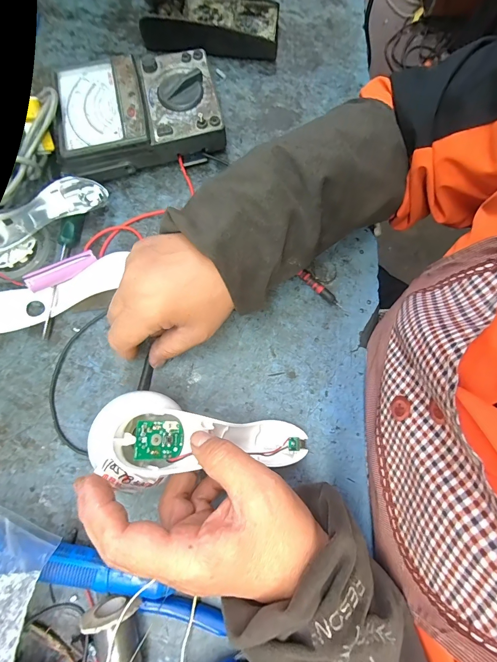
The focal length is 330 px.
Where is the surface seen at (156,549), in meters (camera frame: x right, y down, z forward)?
(-0.050, 0.119, 0.177)

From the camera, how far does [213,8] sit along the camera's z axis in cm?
41.1

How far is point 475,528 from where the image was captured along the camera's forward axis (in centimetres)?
15.9

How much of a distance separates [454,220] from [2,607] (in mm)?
460

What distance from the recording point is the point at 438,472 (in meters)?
0.185

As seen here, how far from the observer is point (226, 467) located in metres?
0.203

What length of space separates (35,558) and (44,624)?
0.088 metres

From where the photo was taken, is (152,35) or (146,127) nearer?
(146,127)

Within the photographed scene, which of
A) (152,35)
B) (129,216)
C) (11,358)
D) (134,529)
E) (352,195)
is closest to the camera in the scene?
(134,529)

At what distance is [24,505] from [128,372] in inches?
5.68

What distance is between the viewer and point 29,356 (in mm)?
318

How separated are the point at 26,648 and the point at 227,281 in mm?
341

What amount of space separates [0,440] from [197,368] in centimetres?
19.2

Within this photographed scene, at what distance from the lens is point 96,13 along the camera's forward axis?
418mm

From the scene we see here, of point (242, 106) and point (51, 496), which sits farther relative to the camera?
point (242, 106)

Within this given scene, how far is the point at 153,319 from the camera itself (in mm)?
237

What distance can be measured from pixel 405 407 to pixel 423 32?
208.5 cm

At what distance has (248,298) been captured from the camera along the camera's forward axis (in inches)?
10.33

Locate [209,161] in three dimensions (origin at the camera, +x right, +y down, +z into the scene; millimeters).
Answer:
(-44, -190, 364)

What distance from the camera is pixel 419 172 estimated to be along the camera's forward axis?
27.3 centimetres

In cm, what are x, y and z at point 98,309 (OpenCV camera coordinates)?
(-15.0, -2.1, 32.6)

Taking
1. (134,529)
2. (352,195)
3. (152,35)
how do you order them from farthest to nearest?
(152,35), (352,195), (134,529)

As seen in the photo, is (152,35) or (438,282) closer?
(438,282)
